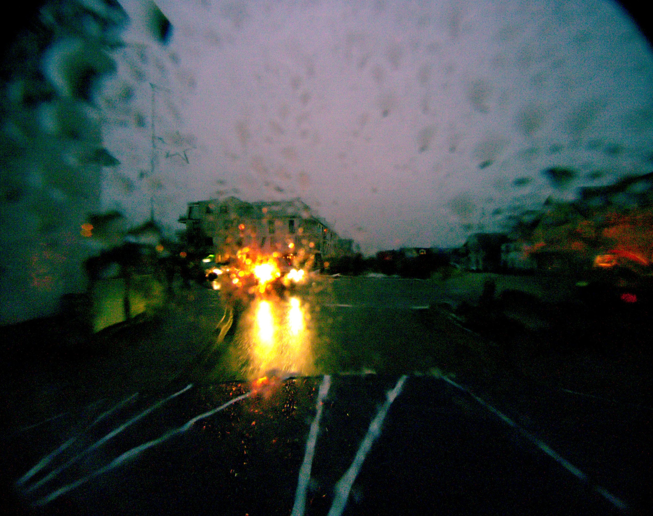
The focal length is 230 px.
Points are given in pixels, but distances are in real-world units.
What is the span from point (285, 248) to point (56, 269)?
37397mm

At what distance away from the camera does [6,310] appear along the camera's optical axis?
4161 mm

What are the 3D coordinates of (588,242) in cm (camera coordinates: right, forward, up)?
(3249, 2855, 232)

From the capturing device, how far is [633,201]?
79.7ft

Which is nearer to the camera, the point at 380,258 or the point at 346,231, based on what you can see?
the point at 380,258

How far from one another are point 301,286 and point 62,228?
9.79m

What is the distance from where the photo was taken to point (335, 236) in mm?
66091

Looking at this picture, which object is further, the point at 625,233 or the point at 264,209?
the point at 264,209

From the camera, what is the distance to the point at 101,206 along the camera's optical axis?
5691 mm

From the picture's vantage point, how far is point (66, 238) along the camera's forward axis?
16.7ft

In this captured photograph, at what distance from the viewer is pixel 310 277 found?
18.7 metres

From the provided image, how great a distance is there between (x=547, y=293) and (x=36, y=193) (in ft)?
54.8

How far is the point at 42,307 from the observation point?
15.4 feet

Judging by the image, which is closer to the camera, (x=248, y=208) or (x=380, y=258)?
(x=380, y=258)

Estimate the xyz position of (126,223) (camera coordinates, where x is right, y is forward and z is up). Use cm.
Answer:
(-751, 858, 137)

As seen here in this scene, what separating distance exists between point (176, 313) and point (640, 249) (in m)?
39.1

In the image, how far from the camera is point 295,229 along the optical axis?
4168 centimetres

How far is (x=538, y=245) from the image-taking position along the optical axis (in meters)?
37.7

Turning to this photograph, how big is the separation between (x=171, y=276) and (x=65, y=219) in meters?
5.71

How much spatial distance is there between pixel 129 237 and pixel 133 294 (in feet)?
14.9

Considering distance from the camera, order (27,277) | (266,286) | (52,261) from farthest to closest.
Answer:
(266,286), (52,261), (27,277)

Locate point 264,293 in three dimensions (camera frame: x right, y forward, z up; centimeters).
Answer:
(-295, 1068, -154)

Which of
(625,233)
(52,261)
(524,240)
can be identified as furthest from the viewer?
(524,240)
